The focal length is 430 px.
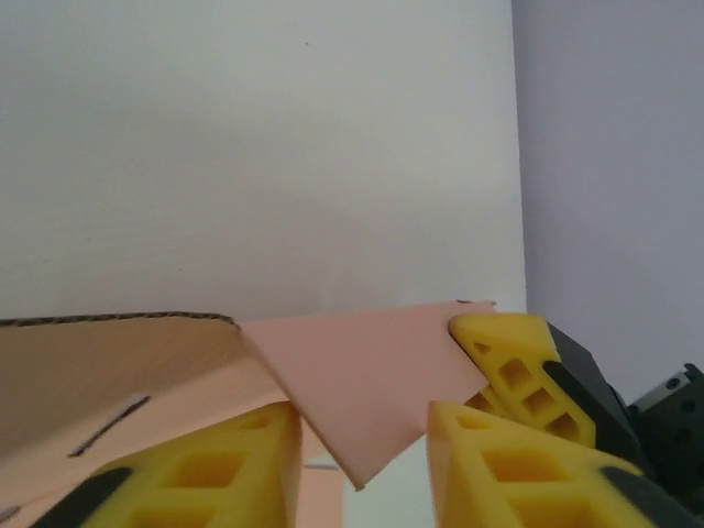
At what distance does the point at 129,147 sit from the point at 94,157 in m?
0.015

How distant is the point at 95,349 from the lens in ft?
0.516

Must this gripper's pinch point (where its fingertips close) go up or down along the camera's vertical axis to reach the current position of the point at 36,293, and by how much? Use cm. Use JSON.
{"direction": "up", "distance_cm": 2.5}

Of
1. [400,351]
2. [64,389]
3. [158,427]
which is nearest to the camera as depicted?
[400,351]

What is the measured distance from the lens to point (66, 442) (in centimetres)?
15.3

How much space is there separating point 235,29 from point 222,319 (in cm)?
14.2

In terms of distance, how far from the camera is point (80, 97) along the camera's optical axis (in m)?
0.152

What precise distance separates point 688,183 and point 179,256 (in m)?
0.607

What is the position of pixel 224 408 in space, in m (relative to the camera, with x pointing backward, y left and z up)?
(-0.204, 0.059, -0.069)

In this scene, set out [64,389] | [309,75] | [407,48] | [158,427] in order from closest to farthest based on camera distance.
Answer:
1. [64,389]
2. [158,427]
3. [309,75]
4. [407,48]

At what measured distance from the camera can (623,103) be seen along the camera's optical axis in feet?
1.881

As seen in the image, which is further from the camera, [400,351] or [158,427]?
[158,427]

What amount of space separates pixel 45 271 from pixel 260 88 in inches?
5.35

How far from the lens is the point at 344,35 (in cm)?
28.9

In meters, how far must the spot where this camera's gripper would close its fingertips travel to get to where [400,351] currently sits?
0.038

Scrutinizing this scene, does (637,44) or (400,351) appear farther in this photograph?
(637,44)

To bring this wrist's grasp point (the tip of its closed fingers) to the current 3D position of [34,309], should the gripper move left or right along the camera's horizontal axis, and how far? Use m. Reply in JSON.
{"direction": "left", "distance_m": 0.105}

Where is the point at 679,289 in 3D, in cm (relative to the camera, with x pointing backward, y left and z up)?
(-53.5, -41.5, -3.2)

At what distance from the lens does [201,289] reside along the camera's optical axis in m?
0.195

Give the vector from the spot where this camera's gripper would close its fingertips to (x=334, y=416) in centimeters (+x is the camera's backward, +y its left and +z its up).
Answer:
(-0.2, 0.5, 0.1)

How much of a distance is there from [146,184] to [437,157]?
306 mm

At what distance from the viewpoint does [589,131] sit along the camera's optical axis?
601mm

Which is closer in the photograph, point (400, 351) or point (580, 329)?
point (400, 351)

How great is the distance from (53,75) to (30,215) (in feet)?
0.159

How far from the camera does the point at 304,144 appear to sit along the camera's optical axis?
0.254m

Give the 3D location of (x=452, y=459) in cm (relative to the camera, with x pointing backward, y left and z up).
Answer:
(-7.5, -1.8, -3.4)

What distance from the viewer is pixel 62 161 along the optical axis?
0.147 meters
